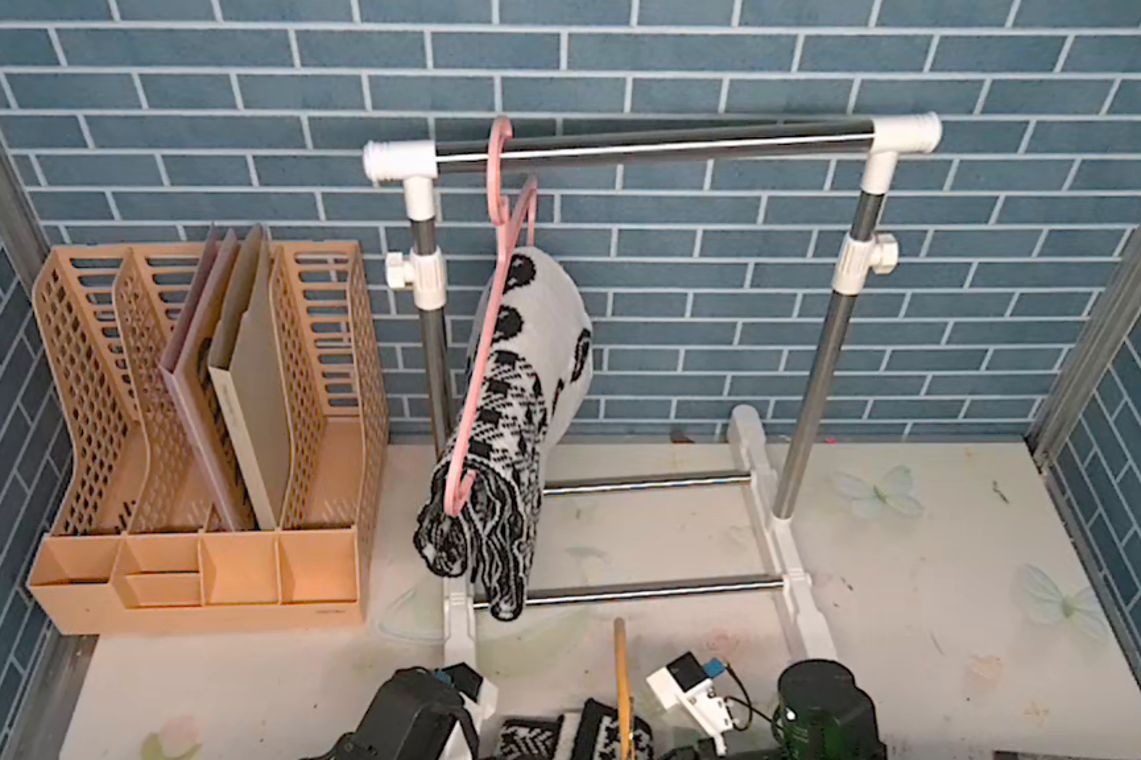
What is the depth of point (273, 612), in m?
1.02
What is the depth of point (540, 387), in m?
0.87
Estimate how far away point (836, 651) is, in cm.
98.9
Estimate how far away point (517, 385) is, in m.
0.83
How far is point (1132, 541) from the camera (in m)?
1.10
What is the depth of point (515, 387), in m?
0.82
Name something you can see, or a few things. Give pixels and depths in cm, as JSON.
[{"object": "purple folder", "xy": [203, 408], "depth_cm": 91.9}, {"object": "beige folder", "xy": [249, 384], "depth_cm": 89.4}]
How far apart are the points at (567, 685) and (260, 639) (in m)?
0.33
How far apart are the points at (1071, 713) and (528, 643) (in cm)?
56.6
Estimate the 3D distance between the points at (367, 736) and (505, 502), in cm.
23.6
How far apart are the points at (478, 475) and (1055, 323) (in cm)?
76.5
